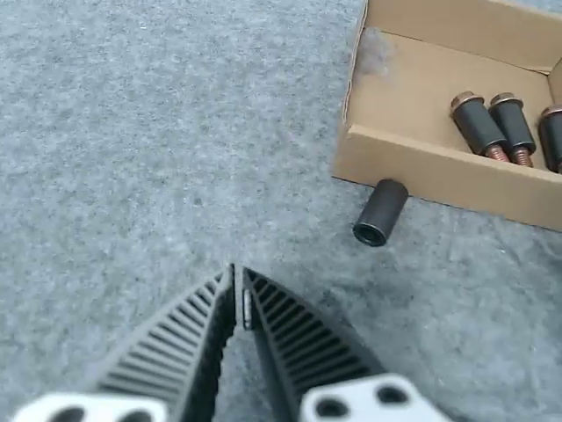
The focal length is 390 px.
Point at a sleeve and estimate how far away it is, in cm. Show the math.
Position in the image: (379, 212)
Edges: (365, 244), (396, 181)
Apparent span = sqrt((396 - 365)^2 + (244 - 181)^2) = 70 px
Physical span ≈ 3.7 cm
Distance from the camera = focal length * physical span / apparent span = 390 * 3.7 / 70 = 20.6 cm
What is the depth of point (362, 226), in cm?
19.6
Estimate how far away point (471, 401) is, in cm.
17.0
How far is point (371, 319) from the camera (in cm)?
18.2
